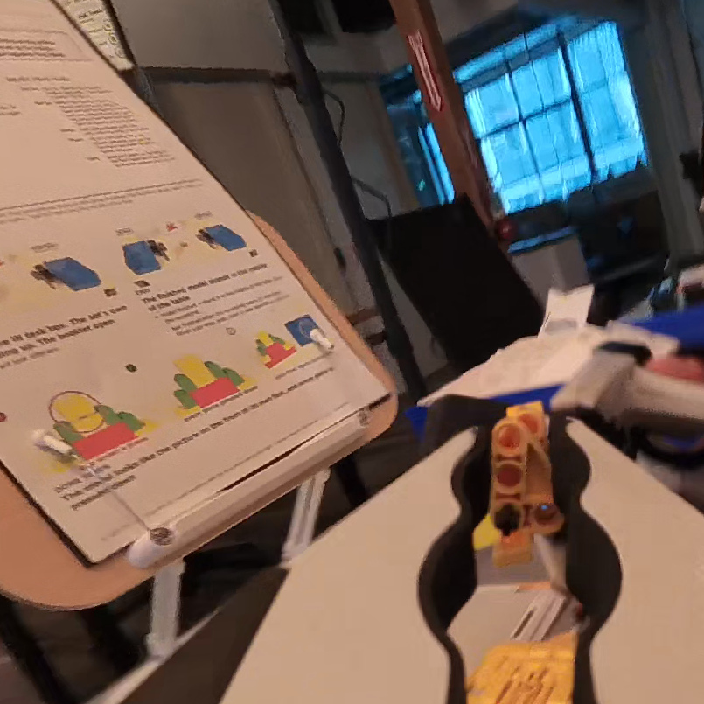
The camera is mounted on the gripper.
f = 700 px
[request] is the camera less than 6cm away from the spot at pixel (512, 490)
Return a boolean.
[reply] false
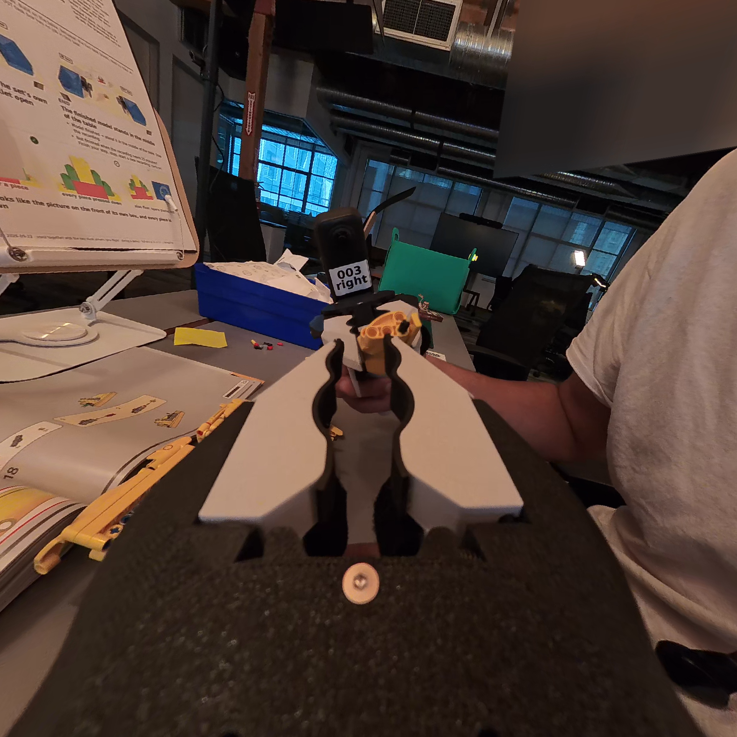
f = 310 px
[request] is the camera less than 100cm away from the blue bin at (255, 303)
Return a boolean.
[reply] true
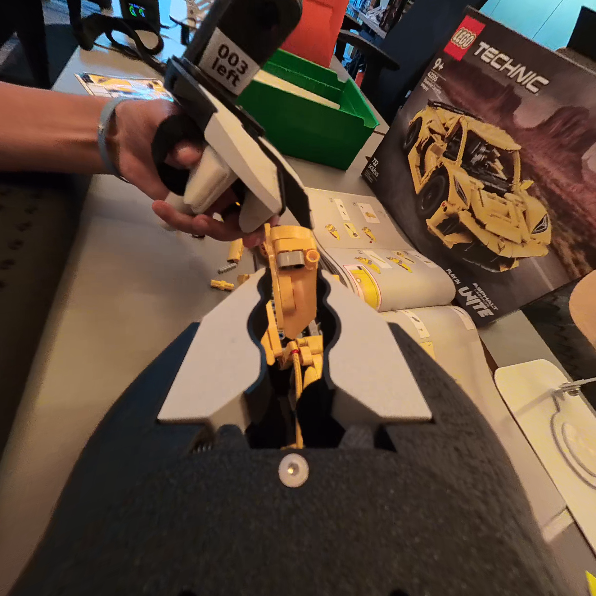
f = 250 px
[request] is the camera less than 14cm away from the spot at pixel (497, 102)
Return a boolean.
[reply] false
